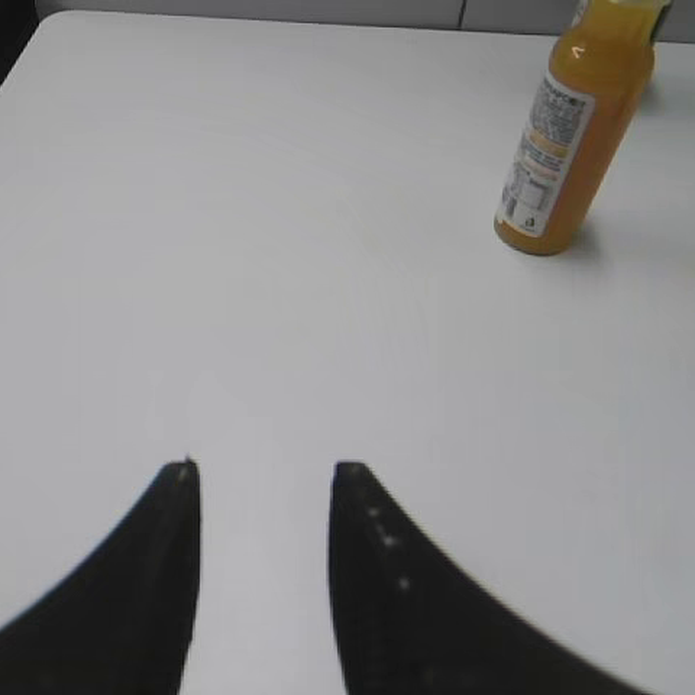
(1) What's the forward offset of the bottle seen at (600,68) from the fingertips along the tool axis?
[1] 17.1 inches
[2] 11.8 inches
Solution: [2] 11.8 inches
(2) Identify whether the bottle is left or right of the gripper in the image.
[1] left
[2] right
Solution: [2] right
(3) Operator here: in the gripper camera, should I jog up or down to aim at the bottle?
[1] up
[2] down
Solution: [1] up
